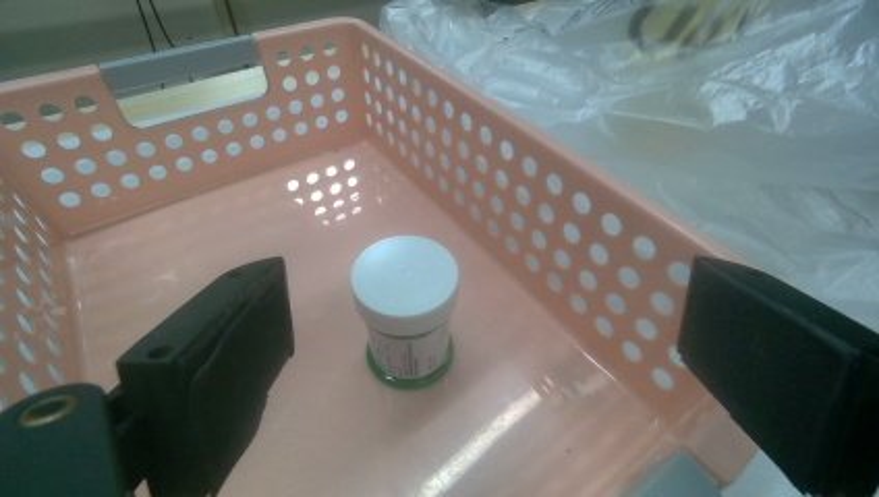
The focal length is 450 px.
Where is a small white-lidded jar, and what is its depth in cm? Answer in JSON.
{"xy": [405, 272], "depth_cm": 16.9}
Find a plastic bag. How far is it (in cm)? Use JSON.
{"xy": [730, 123], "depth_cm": 34.7}
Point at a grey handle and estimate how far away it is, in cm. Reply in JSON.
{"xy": [137, 73], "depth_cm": 23.6}
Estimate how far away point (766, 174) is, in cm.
31.1
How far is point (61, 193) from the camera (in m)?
0.24
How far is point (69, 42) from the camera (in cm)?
110.8
